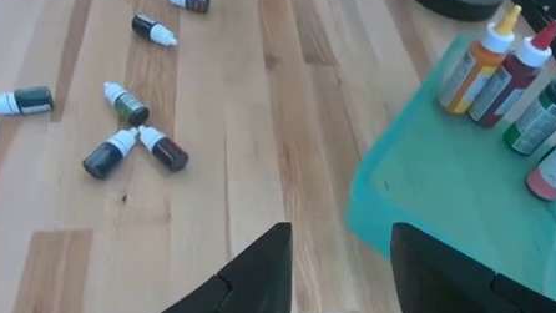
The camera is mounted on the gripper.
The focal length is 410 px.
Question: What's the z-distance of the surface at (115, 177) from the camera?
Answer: around 321 mm

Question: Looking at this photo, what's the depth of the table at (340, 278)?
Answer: around 296 mm

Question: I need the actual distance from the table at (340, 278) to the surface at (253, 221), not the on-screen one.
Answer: around 79 mm

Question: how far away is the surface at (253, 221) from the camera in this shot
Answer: around 315 mm

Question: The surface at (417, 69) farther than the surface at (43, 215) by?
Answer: around 171 mm

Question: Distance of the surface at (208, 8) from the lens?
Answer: around 466 mm

